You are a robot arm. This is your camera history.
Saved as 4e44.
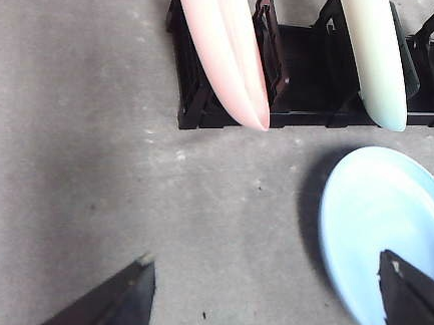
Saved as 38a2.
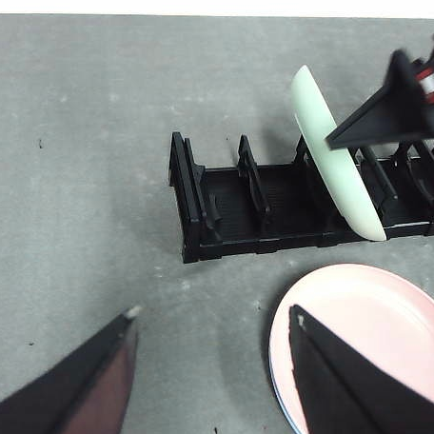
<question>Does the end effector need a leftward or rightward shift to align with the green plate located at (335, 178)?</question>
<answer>right</answer>
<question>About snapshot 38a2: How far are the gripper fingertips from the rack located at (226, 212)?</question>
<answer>about 37.2 cm</answer>
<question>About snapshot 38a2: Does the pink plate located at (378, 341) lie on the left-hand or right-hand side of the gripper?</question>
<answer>right</answer>
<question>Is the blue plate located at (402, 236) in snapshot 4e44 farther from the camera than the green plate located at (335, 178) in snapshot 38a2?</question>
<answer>yes</answer>
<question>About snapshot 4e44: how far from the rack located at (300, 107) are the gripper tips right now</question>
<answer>about 34.3 cm</answer>
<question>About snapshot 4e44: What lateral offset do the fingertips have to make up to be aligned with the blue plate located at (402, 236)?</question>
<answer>right: 13.4 cm</answer>
